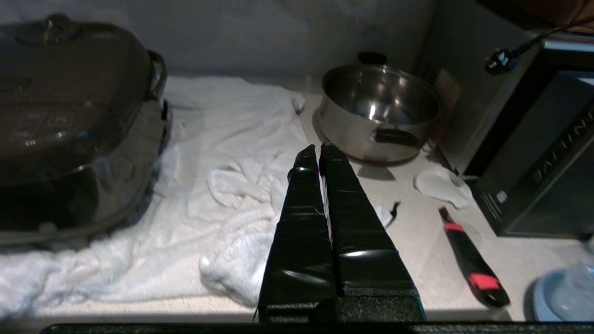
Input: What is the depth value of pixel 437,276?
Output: Roughly 450 millimeters.
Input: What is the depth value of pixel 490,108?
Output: Roughly 502 millimeters.
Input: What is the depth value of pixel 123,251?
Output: Roughly 411 millimeters.
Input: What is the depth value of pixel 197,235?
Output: Roughly 443 millimeters.
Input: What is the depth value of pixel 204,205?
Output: Roughly 489 millimeters.
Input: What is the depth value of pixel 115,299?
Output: Roughly 385 millimeters.
